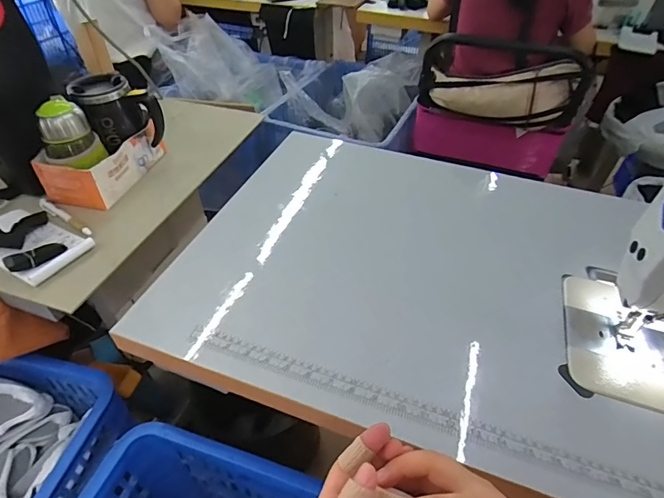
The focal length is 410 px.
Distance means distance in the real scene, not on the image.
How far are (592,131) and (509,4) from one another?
60.5 cm

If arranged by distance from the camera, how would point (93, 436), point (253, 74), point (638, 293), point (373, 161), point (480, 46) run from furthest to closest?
point (253, 74) → point (480, 46) → point (373, 161) → point (93, 436) → point (638, 293)

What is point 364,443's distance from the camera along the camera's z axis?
306 millimetres

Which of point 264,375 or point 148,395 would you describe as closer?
point 264,375

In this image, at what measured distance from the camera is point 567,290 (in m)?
0.55

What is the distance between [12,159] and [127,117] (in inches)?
6.73

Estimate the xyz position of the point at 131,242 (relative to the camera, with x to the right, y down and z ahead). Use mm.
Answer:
(-283, -10, 574)

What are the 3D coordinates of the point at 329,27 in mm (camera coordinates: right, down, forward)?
(-9, -1001, 1836)

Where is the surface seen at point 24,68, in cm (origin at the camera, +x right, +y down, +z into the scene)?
(-42.3, -24.9, 56.1)

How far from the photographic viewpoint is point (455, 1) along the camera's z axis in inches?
45.00

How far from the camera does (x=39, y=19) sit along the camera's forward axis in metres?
1.51

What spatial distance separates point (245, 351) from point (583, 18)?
1.22 meters

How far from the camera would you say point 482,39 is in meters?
1.13

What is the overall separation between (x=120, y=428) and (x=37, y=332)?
0.634 ft

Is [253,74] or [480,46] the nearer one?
[480,46]

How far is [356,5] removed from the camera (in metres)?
1.46

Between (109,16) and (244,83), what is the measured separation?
1.514ft

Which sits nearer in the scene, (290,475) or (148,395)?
(290,475)

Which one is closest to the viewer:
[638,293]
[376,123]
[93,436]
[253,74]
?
[638,293]

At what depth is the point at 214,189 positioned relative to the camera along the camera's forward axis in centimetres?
118.5

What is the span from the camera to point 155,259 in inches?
32.50

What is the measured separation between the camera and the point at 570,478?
383 mm

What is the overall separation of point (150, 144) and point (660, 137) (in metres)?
1.25
